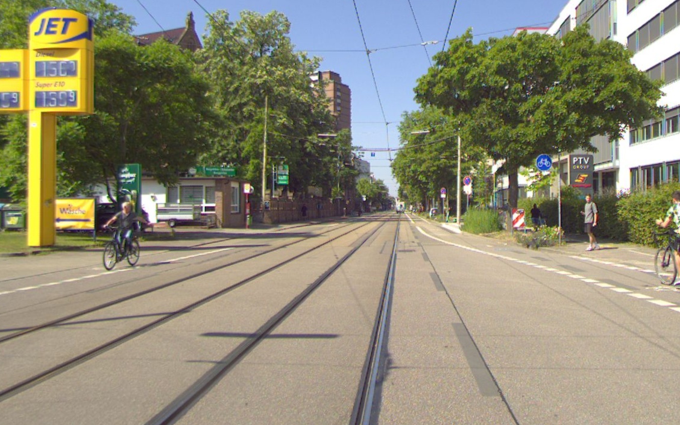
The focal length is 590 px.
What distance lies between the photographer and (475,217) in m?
32.7

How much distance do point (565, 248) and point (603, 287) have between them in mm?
7365

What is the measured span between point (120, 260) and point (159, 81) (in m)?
18.5

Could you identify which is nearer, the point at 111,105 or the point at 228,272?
the point at 228,272

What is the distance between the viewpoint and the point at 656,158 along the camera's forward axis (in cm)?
3658

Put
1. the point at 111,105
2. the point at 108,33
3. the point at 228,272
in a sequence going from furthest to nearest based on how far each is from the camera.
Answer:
the point at 111,105 → the point at 108,33 → the point at 228,272

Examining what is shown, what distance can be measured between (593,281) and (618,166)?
3748 centimetres

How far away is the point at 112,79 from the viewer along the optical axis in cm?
3064

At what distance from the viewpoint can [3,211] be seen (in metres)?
31.4

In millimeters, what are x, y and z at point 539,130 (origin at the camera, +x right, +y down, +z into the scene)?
(7568, -2972, 21723)

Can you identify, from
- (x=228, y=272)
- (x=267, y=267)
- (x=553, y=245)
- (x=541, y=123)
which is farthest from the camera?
(x=541, y=123)

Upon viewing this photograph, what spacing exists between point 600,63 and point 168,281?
57.3 feet

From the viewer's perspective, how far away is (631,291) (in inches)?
348

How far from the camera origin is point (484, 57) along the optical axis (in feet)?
77.0

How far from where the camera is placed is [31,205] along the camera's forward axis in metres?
21.3

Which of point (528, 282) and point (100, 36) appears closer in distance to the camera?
point (528, 282)

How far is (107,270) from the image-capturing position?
43.4 ft

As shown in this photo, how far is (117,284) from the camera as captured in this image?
10.7 meters

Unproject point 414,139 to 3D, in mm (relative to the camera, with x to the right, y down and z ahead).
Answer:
(8193, -7660, 64225)

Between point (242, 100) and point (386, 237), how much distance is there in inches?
1652

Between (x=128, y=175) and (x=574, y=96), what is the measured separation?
20494mm

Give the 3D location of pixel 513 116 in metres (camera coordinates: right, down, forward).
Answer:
(6.82, -3.59, 22.54)
